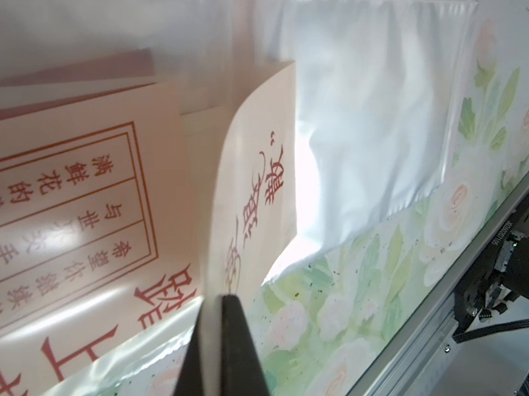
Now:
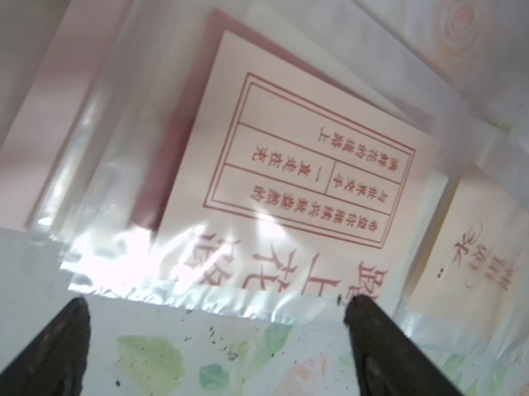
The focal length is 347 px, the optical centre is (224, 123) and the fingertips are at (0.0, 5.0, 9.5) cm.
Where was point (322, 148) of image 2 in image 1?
out of view
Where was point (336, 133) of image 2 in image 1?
out of view
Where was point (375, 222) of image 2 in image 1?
[122, 244]
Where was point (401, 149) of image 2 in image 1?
[103, 137]
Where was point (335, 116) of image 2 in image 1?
out of view
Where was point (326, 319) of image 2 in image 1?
[141, 353]
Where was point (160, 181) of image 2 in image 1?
out of view
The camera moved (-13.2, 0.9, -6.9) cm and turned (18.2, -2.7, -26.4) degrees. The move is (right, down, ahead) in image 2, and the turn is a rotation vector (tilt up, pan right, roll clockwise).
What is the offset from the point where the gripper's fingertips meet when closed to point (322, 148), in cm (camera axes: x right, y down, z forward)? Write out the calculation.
Match in image 1: out of view, so can't triangulate
Depth ≈ 15.7 cm
Right of the camera = (x − centre x) × depth ÷ focal length = (322 − 224) × 15.7 ÷ 347 = 4.4 cm
Down from the camera = (y − centre y) × depth ÷ focal length = (148 − 123) × 15.7 ÷ 347 = 1.1 cm
From the fingertips = (right, down, depth) − fingertips = (4.4, 1.1, 15.7) − (0.0, 5.0, 9.5) = (4.4, -3.9, 6.2) cm
Between the fingers? no
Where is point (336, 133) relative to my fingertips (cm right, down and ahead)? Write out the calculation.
Match in image 1: out of view, so can't triangulate
Depth ≈ 15.8 cm
Right of the camera = (x − centre x) × depth ÷ focal length = (336 − 224) × 15.8 ÷ 347 = 5.1 cm
Down from the camera = (y − centre y) × depth ÷ focal length = (133 − 123) × 15.8 ÷ 347 = 0.5 cm
From the fingertips = (right, down, depth) − fingertips = (5.1, 0.5, 15.8) − (0.0, 5.0, 9.5) = (5.1, -4.5, 6.3) cm
Between the fingers? no
